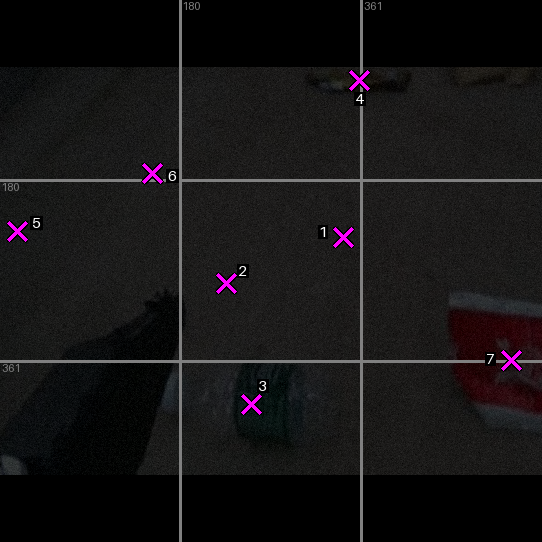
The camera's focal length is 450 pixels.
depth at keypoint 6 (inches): 31.1
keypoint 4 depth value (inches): 33.9
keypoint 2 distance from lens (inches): 23.7
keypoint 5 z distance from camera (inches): 29.3
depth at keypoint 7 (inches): 15.5
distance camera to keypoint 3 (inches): 16.3
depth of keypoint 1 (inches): 24.4
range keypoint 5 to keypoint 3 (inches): 20.0
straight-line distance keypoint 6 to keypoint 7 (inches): 23.8
